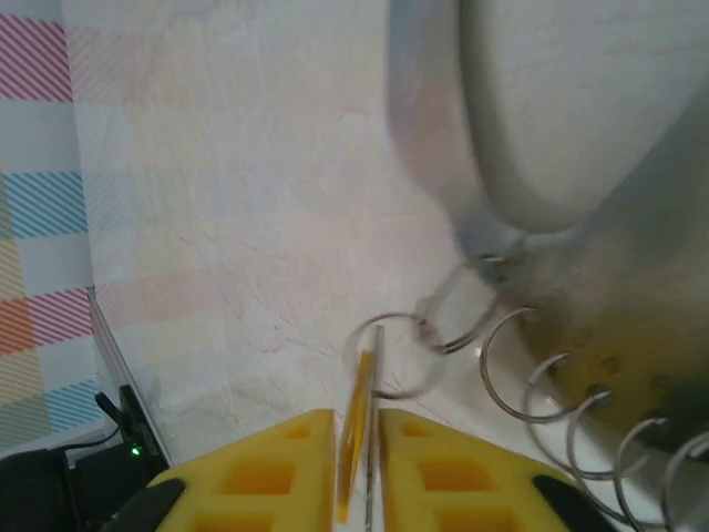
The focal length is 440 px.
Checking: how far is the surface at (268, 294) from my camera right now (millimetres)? 188
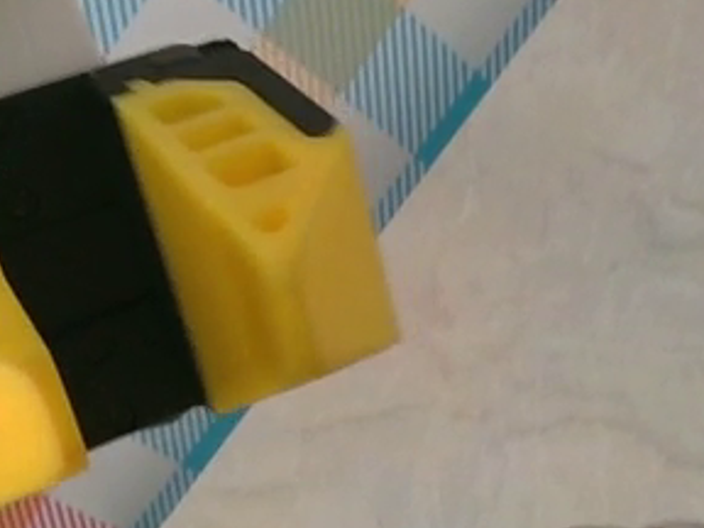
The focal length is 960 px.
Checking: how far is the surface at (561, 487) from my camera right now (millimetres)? 498
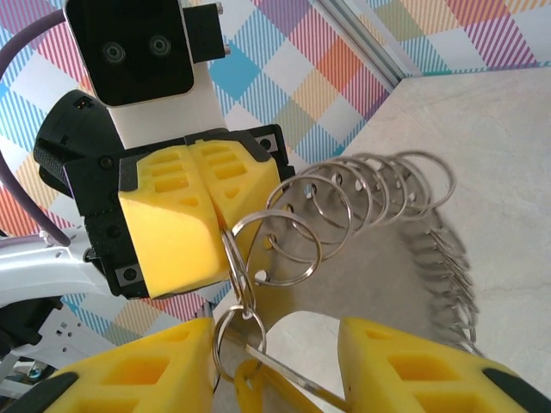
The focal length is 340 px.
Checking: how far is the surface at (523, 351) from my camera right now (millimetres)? 295
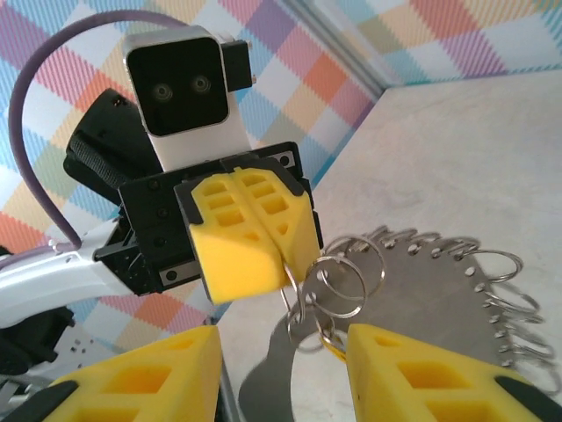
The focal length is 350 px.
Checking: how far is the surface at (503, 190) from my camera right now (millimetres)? 428
